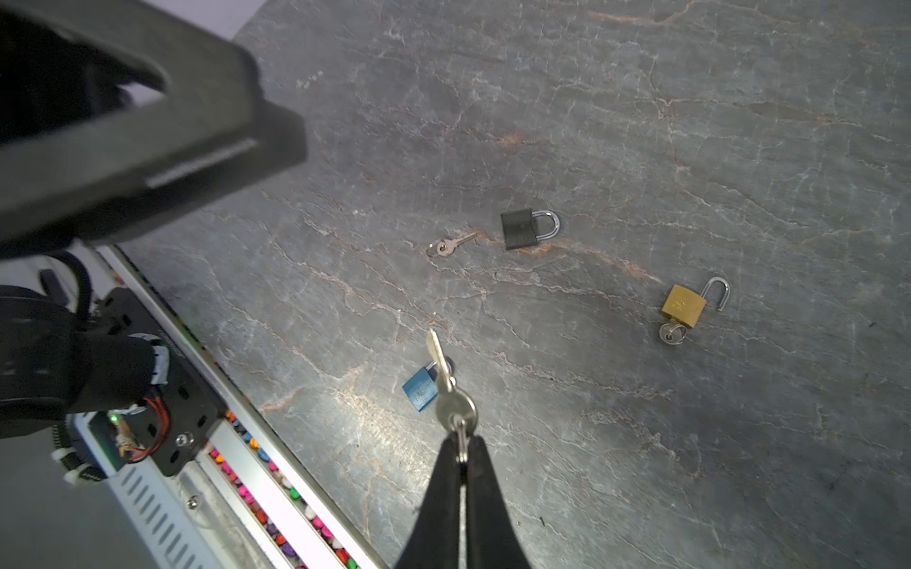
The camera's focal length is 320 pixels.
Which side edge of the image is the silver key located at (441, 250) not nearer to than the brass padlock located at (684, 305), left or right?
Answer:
right
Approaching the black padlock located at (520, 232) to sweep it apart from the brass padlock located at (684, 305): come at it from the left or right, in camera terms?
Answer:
right
